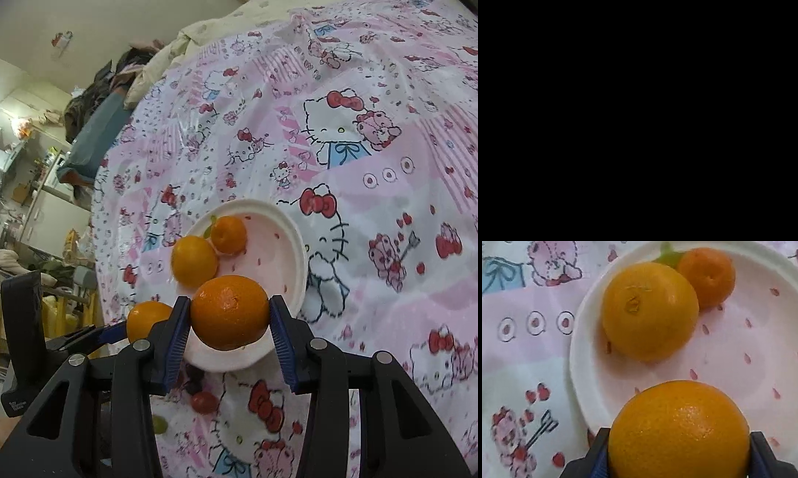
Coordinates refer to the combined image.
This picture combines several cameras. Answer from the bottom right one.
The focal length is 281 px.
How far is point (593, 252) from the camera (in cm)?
20.3
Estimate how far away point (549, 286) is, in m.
0.190
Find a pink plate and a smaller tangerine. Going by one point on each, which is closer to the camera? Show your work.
Pink plate: at (769, 356), depth ≈ 21.1 cm
Smaller tangerine: at (707, 277), depth ≈ 19.0 cm
Comparison: 19.0 < 21.1
Closer to the camera: smaller tangerine
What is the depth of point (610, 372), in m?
0.184
